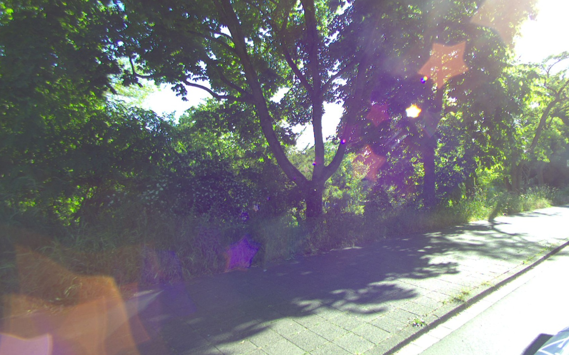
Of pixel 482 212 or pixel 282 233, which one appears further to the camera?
pixel 482 212

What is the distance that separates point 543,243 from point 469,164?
285 inches

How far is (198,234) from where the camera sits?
558 centimetres

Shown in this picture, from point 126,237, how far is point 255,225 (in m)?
2.20

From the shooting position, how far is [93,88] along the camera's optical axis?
5.63m

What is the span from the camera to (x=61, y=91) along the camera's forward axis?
305 inches

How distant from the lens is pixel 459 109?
14.5 m

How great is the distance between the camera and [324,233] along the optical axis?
22.5 feet

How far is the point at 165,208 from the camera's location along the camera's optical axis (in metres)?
7.46

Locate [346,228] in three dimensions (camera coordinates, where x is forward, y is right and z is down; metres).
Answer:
(7.58, 1.40, 1.12)

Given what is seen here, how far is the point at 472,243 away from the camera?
745cm

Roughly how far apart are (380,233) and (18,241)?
689cm

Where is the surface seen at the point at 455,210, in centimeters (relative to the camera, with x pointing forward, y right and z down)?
(1140, 578, 106)

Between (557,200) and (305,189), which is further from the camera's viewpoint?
(557,200)

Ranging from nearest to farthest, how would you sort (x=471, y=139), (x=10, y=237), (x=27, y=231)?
(x=10, y=237) < (x=27, y=231) < (x=471, y=139)

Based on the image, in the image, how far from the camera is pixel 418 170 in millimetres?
16222

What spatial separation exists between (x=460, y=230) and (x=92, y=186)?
950cm

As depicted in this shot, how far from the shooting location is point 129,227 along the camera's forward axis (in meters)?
5.73

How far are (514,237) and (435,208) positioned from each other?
9.77ft

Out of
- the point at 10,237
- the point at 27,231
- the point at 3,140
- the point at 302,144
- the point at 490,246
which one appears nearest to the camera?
the point at 10,237

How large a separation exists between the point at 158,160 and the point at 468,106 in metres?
11.0

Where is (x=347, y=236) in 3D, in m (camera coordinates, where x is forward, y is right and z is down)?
(7.37, 1.38, 1.25)

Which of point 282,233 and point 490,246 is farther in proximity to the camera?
point 490,246
